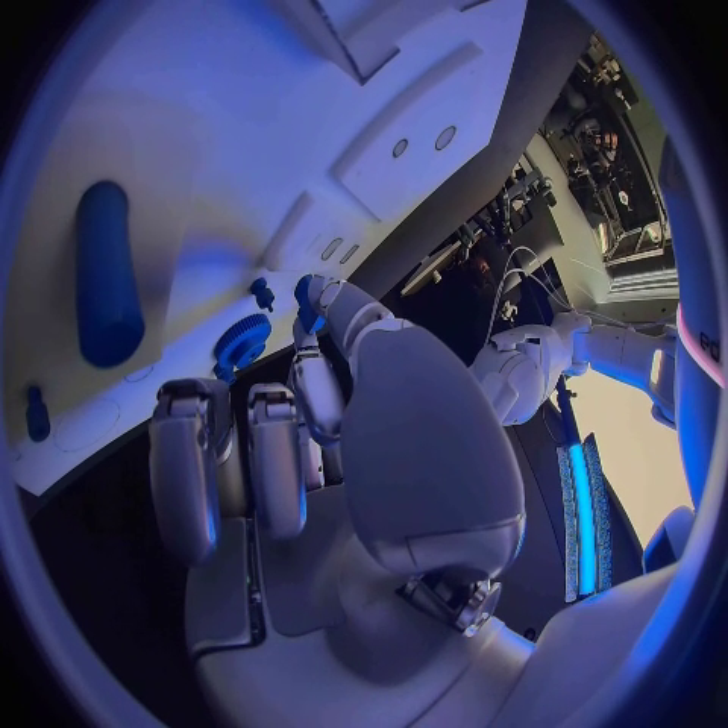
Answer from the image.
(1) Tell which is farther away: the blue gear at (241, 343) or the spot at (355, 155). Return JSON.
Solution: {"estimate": "blue gear at (241, 343)"}
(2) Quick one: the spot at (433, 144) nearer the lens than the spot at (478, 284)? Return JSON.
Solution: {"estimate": true}
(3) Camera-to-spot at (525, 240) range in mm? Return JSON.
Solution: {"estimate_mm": 949}
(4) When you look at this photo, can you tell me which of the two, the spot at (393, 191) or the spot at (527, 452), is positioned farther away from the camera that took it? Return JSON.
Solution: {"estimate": "spot at (527, 452)"}
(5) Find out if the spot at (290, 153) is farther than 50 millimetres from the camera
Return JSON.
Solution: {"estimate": true}
